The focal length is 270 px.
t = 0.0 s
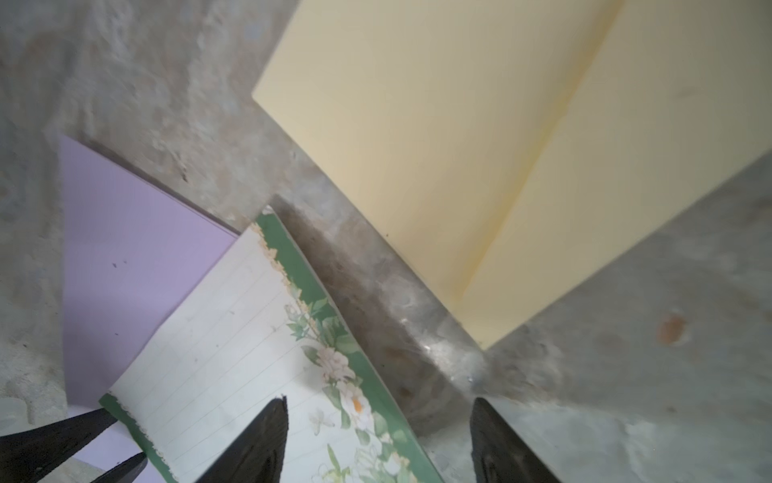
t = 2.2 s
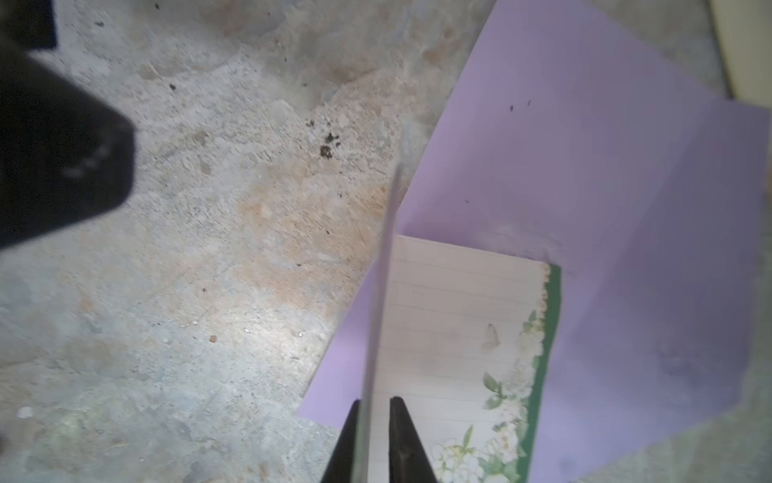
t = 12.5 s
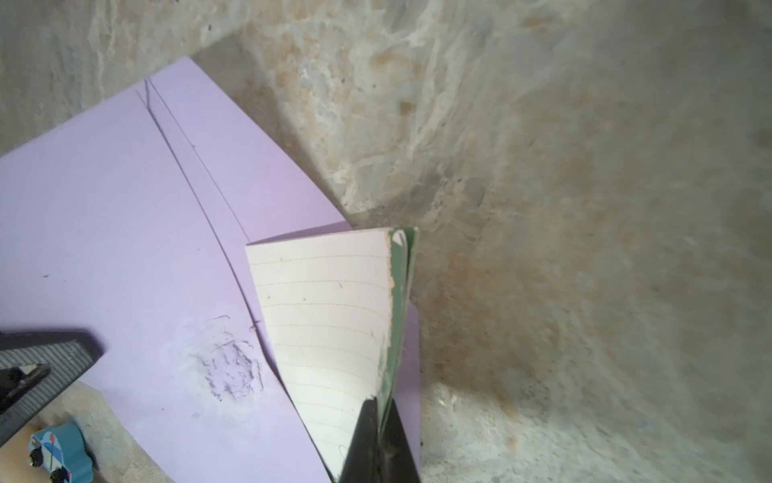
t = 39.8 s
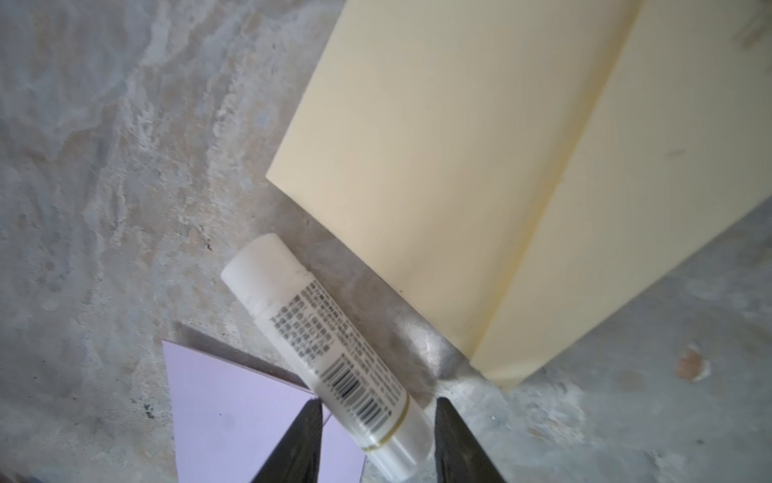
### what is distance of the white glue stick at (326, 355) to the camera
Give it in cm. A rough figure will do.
9 cm

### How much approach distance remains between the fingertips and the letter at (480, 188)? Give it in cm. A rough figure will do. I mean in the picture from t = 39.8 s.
2 cm

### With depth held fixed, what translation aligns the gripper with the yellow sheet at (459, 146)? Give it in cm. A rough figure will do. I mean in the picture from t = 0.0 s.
right: 3 cm, up: 8 cm

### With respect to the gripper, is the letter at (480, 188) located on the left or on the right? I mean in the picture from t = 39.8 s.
right

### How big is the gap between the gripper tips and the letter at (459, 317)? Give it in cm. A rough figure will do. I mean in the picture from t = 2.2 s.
6 cm

